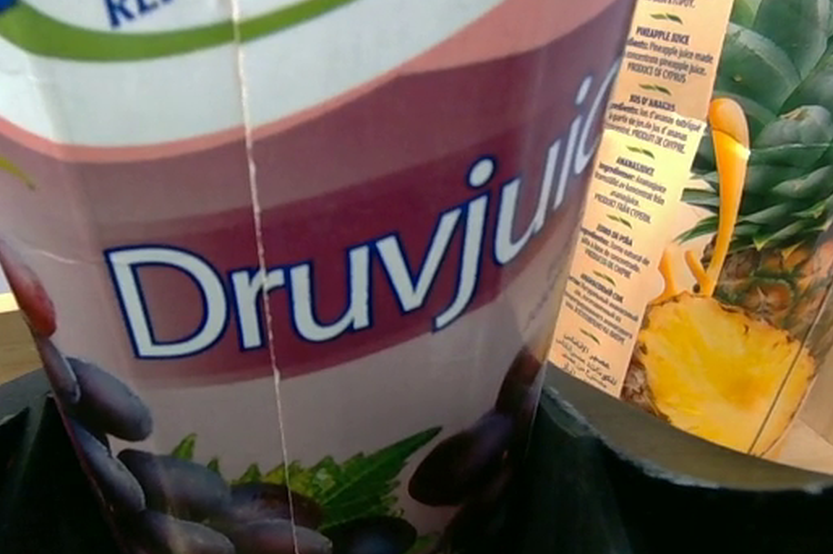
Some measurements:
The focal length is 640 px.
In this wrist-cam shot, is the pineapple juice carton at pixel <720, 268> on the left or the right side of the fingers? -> Right
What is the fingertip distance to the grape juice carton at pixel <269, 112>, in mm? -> 103mm
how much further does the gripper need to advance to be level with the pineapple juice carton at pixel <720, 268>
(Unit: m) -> 0.02m
